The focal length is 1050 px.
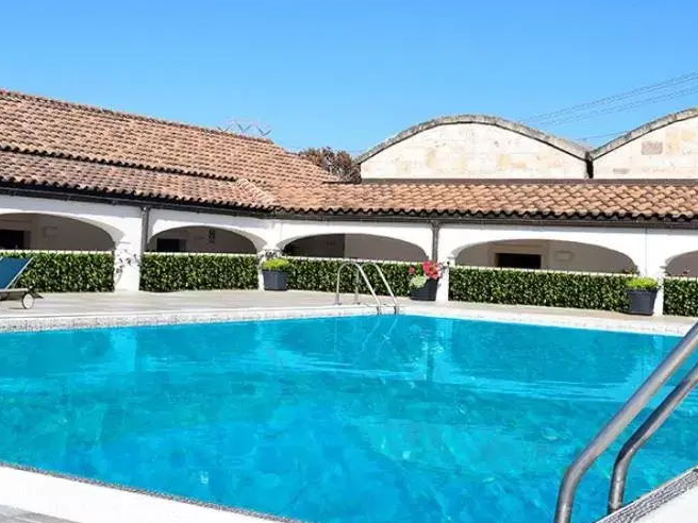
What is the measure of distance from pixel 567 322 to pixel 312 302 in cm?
585

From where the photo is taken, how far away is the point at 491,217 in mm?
26143

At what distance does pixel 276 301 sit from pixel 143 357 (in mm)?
9217

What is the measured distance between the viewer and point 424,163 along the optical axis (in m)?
34.4

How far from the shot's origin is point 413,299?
83.4 ft

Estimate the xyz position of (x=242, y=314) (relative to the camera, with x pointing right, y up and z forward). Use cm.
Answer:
(-189, -93, 1864)

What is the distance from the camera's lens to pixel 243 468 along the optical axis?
817cm

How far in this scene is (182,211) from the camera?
26487 mm

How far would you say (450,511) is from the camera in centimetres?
716

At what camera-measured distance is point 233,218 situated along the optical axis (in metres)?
28.4

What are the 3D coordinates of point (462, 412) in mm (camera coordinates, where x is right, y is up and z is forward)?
(1183, -1581, 11123)

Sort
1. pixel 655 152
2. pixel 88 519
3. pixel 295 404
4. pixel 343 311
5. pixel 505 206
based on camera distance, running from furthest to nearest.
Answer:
pixel 655 152, pixel 505 206, pixel 343 311, pixel 295 404, pixel 88 519

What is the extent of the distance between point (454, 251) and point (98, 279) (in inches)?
363

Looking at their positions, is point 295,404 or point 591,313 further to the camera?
point 591,313

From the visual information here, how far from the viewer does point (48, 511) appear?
191 inches

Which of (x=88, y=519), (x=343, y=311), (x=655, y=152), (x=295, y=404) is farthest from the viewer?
(x=655, y=152)

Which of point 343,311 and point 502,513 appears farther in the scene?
point 343,311

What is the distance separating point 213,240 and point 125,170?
422cm

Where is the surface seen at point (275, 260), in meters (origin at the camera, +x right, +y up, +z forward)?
(-1.93, 0.02, 27.45)

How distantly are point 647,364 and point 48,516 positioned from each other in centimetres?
1231

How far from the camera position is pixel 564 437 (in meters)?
9.94

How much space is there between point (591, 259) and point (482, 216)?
3.68m

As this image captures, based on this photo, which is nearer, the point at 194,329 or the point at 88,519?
the point at 88,519
